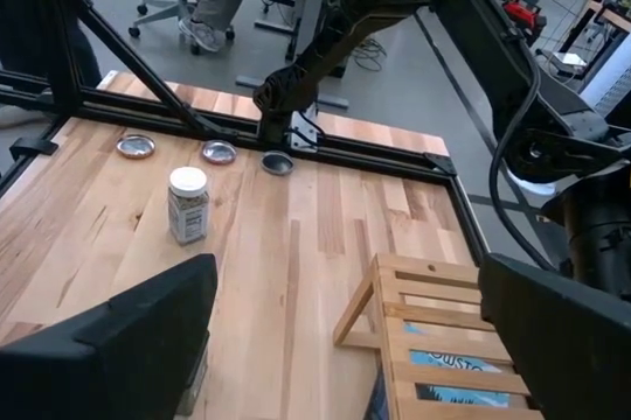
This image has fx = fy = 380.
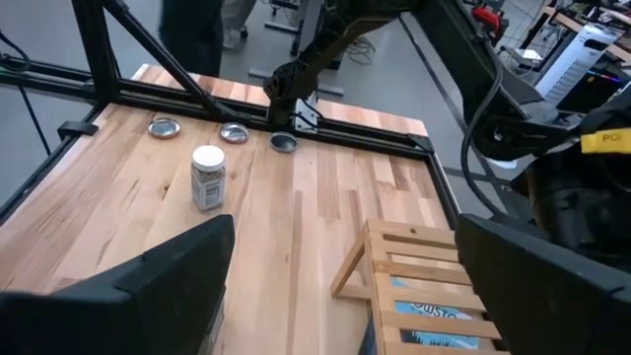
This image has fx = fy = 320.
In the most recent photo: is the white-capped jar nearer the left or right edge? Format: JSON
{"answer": "left"}

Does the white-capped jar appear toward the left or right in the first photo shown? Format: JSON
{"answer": "left"}

